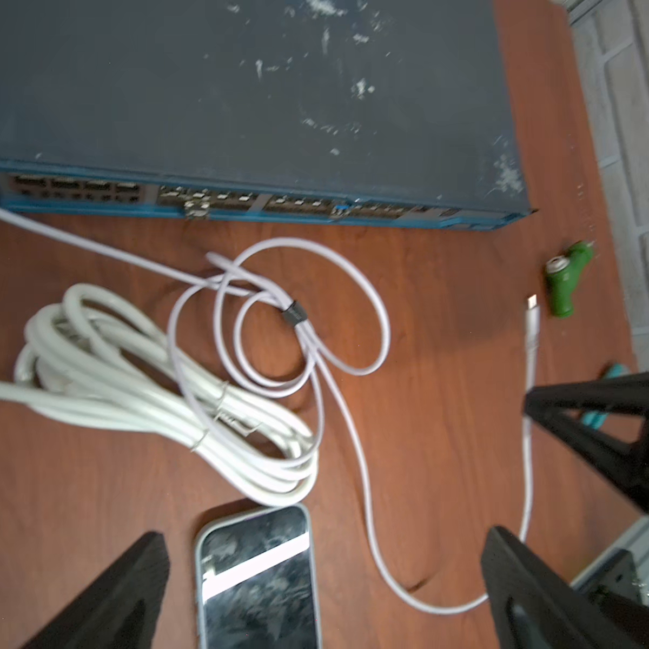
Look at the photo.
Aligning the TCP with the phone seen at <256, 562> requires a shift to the left.
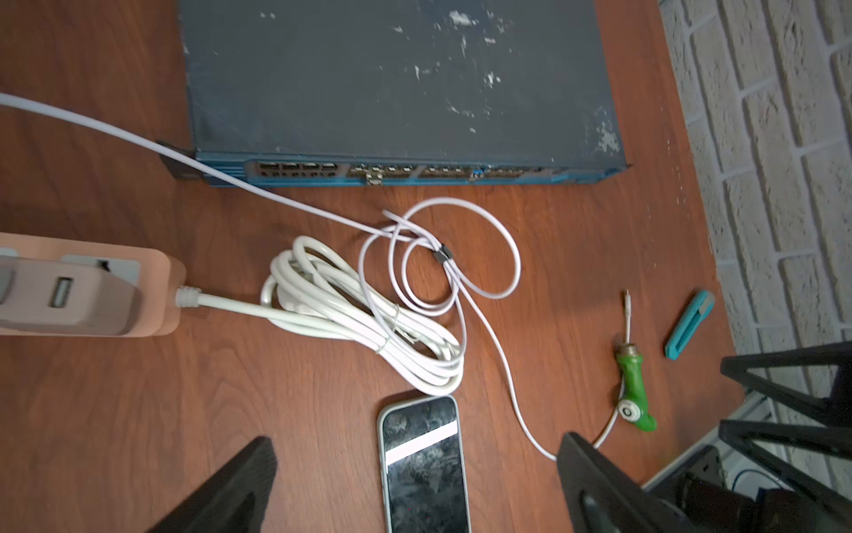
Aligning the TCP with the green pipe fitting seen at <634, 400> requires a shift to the right.
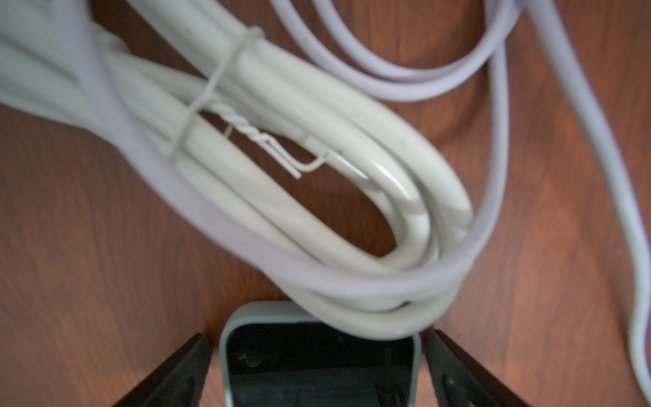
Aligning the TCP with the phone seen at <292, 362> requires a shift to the left.
